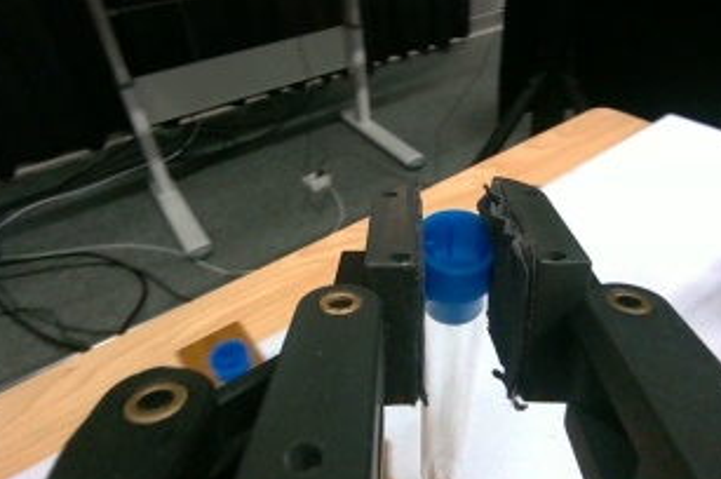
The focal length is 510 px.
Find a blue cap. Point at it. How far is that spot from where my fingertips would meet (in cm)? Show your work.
Where the fingertips would meet: pixel (449, 241), depth ≈ 11.4 cm
Blue cap: pixel (456, 233), depth ≈ 9.9 cm
Ahead = object depth − fingertip depth = 9.9 − 11.4 = -1.5 cm
Right of the fingertips ≈ 0.0 cm
Down from the fingertips ≈ -0.2 cm
Total distance = √(ahead² + right² + down²) = √((-1.5)² + 0.0² + (-0.2)²) = 1.5 cm
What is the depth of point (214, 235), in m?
1.48
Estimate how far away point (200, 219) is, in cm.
155.1
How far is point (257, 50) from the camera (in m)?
1.62
